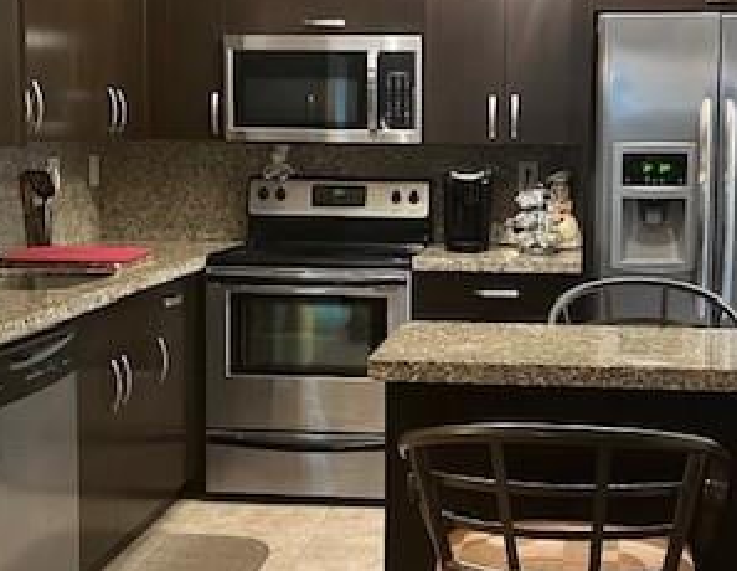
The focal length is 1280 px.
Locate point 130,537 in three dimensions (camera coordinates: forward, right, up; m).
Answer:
(4.04, -0.75, -0.79)

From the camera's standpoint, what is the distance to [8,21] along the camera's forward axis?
3.30 m

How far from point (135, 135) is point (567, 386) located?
2.68 m

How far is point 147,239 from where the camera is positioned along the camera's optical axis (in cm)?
516

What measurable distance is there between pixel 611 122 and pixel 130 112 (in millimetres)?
1693

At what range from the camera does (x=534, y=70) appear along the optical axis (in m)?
4.62

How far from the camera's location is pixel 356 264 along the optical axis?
4.55 metres

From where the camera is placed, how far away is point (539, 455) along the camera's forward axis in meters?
2.46

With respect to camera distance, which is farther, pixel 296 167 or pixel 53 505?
pixel 296 167

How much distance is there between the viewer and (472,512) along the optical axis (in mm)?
2531

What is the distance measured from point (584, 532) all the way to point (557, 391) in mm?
562

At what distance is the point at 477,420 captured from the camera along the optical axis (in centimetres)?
246

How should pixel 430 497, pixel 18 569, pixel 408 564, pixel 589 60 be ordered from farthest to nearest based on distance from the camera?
pixel 589 60
pixel 18 569
pixel 408 564
pixel 430 497

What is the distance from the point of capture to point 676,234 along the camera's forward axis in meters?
4.31

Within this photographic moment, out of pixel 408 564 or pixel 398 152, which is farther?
pixel 398 152

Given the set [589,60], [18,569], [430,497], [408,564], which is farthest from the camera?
[589,60]

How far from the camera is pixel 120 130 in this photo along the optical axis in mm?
4433

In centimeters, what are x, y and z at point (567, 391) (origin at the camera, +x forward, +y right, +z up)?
(241, 38, -20)

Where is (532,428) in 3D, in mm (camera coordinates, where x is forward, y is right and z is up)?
(1832, 237, -206)

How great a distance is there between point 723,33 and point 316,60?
1455 mm

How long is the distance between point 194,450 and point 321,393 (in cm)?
51

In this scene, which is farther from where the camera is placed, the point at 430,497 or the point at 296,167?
the point at 296,167

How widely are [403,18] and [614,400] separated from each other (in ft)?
8.39
